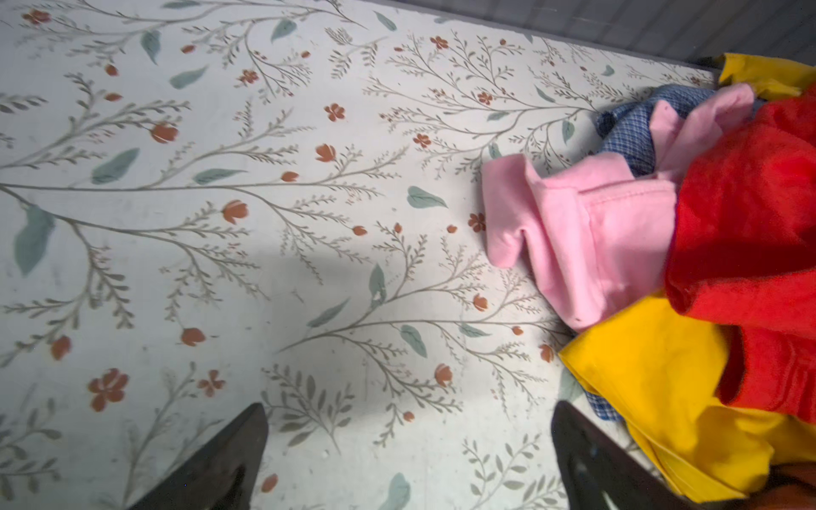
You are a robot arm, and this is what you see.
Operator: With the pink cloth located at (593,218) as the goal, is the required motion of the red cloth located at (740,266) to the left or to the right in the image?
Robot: Left
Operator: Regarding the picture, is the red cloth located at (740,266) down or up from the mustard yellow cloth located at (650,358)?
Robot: Up
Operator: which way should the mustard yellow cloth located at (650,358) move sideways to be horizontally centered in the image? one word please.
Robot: Left
